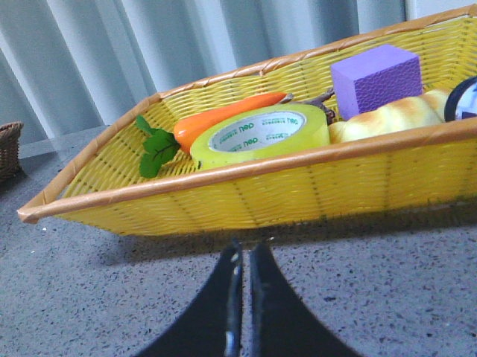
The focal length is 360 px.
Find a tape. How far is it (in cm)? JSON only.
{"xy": [279, 129], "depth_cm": 33.1}
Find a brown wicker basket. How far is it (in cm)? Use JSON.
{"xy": [10, 130], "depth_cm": 55.2}
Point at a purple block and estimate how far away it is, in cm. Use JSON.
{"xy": [380, 76], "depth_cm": 31.7}
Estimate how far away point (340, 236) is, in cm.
24.1
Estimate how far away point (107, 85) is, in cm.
70.4
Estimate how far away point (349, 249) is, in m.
0.228
